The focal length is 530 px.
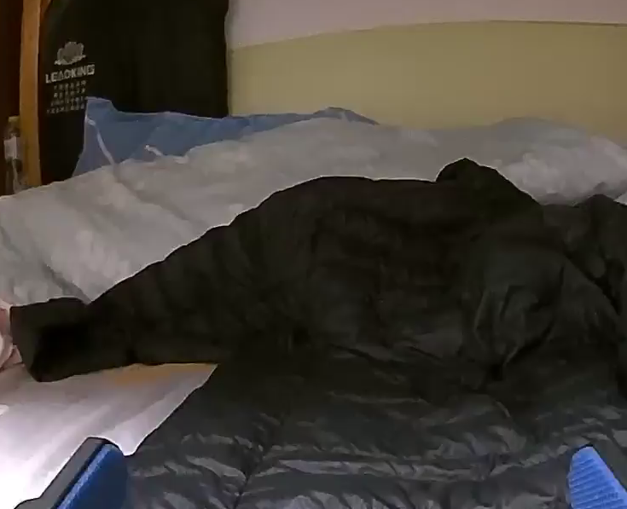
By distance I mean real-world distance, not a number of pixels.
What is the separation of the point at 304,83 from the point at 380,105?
17.4 cm

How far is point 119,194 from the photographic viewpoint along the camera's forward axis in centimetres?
78.4

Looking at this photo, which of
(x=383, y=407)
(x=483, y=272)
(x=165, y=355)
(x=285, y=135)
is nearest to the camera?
(x=383, y=407)

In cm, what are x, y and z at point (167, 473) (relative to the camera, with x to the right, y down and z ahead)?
(-8.8, 12.8, 28.3)

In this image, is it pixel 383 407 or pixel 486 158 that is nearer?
pixel 383 407

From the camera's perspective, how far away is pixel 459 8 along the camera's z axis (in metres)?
1.05

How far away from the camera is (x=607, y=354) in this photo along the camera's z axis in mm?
378

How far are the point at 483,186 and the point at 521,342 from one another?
0.890ft

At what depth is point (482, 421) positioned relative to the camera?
33.1 cm

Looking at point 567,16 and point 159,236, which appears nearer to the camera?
point 159,236

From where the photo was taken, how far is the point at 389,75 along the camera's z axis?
3.561ft

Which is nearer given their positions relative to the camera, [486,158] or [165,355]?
[165,355]

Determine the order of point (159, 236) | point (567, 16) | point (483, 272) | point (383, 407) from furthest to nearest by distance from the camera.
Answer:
point (567, 16) > point (159, 236) > point (483, 272) > point (383, 407)

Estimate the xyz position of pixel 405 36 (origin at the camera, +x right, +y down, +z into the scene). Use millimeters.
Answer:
(196, -483, 1072)

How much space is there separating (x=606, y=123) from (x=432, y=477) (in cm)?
103.8

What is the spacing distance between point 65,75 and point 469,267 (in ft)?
3.51

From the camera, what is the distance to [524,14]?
1.02 metres

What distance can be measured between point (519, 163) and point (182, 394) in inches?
22.31

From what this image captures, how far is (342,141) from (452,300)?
38.8 cm

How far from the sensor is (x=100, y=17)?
3.604 feet

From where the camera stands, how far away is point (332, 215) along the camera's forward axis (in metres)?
0.62

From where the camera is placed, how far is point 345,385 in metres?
0.43

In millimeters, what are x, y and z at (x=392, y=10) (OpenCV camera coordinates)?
(169, -545, 1071)
